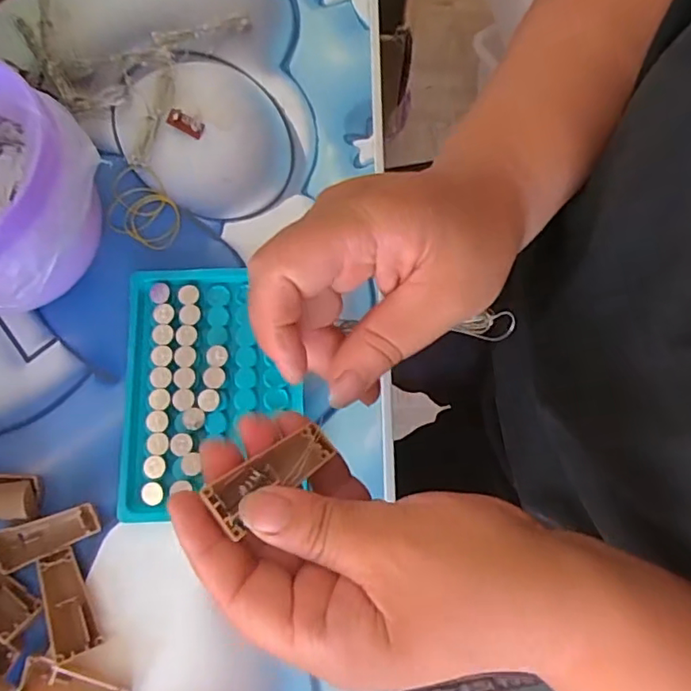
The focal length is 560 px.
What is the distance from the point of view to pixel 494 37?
0.830 metres

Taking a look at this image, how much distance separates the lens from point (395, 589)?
171 mm

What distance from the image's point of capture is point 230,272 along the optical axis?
1.020ft

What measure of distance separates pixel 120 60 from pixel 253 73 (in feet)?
0.258

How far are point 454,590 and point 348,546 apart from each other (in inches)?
1.38

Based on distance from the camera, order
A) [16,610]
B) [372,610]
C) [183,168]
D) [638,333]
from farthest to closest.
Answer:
[183,168]
[16,610]
[638,333]
[372,610]

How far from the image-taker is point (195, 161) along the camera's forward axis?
0.335 metres

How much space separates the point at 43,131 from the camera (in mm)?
242

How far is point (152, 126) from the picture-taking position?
33.3 centimetres

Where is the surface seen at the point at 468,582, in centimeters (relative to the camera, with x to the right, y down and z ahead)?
(3.7, 7.1, 16.8)

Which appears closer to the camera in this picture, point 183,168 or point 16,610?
point 16,610

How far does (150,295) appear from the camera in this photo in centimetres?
30.8

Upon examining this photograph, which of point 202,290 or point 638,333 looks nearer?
point 638,333

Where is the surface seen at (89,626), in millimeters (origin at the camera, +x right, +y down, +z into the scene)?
(-123, 134, 270)

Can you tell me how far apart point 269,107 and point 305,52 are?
0.144ft

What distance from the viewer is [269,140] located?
33.6 cm

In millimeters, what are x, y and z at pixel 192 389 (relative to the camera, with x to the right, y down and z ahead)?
(-79, 23, 293)

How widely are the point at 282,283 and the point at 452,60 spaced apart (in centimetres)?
94.7

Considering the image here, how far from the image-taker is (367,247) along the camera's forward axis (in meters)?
0.188

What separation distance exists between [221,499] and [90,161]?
178mm

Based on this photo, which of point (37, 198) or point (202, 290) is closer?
point (37, 198)

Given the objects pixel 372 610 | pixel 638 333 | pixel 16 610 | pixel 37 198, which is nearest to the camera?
pixel 372 610

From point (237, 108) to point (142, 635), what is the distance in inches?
11.66
